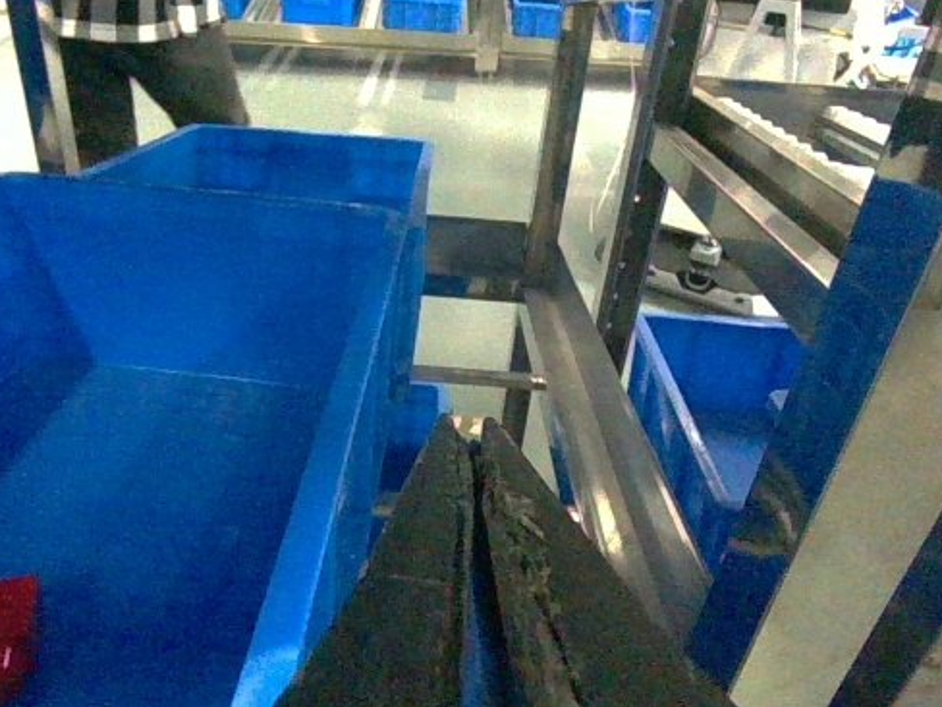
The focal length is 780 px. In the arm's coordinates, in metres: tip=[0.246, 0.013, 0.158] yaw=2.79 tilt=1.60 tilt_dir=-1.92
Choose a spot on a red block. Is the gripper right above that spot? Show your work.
Red block: at (2, 636)
Where the gripper would land: below the picture
Gap right in the picture ≈ -0.190 m
Gap up in the picture ≈ 0.157 m
Picture right, in the arm's axes = (cos(yaw), sin(yaw)) = (cos(2.79), sin(2.79)) = (-0.939, 0.344)
Picture up, in the arm's axes = (-sin(yaw), cos(yaw)) = (-0.344, -0.939)
Move = gap right × picture right + gap up × picture up = -0.190 × (-0.939, 0.344) + 0.157 × (-0.344, -0.939) = (0.124, -0.213) m
New position = tip + move = (0.246, 0.013) + (0.124, -0.213) = (0.370, -0.200) m
Length of the move = √(0.124² + (-0.213)²) = 0.246 m
Lined up (within 0.02 m)? 0.246 ≥ 0.02, so no
